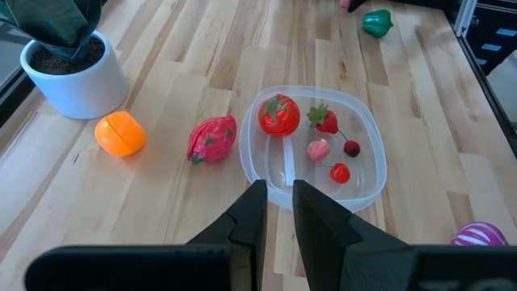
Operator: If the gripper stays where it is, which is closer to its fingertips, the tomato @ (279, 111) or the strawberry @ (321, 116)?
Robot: The tomato
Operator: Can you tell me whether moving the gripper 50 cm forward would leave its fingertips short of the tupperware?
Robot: No
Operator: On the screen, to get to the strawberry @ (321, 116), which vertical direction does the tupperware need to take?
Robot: Up
